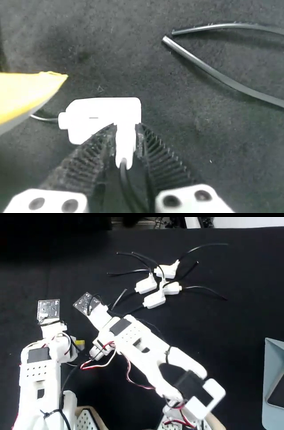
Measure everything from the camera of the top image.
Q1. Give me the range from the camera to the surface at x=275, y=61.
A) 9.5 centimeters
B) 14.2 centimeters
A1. B

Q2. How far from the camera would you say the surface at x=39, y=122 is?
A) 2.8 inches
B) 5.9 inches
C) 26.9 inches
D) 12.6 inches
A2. B

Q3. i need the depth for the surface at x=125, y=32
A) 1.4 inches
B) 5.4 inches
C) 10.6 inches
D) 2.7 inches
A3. B

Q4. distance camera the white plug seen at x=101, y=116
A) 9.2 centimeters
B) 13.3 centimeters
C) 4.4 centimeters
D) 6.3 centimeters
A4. B

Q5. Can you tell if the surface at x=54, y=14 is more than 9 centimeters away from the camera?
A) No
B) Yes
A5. B

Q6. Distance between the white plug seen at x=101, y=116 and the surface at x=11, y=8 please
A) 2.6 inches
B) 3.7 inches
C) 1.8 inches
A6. B

